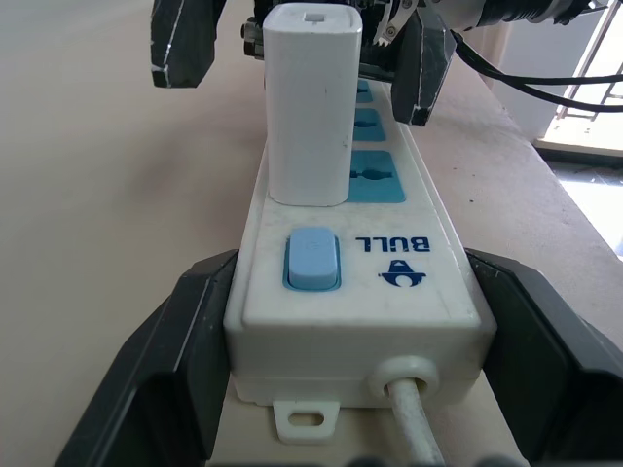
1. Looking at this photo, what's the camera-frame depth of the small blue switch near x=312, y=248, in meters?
0.091 meters.
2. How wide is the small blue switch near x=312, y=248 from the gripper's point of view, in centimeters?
1.1 centimeters.
